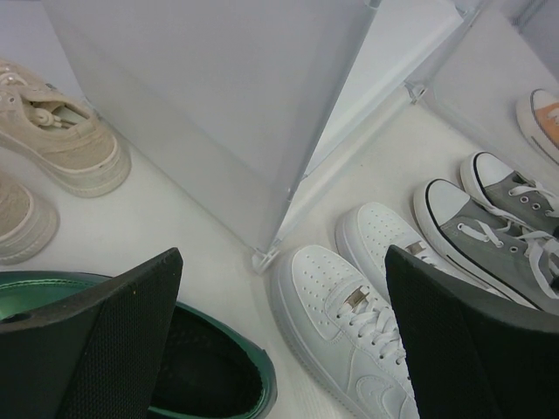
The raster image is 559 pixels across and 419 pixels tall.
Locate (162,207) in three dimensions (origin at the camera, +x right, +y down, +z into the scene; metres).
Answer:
(-0.146, -0.004, 0.406)

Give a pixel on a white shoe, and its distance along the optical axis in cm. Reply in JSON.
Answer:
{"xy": [349, 332], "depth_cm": 31.7}

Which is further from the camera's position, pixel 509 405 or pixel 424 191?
pixel 424 191

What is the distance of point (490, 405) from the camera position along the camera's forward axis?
74mm

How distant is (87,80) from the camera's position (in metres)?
0.368

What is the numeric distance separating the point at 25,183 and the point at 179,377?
0.280 m

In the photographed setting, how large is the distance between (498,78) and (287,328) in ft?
2.109

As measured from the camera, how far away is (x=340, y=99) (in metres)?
0.325

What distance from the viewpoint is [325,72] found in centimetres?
16.0

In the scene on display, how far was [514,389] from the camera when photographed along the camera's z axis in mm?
66

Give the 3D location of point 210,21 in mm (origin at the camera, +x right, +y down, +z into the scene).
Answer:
(-40, -103, 185)

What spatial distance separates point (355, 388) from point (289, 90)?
0.269 m

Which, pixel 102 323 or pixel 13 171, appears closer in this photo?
pixel 102 323

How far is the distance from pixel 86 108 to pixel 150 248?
168 mm

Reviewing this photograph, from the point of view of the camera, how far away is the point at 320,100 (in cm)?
17.4

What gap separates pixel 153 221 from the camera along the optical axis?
0.396 meters

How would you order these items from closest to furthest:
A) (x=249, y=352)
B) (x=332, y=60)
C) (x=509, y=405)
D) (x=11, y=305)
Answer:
(x=509, y=405) → (x=332, y=60) → (x=249, y=352) → (x=11, y=305)

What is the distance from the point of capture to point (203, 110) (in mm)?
252
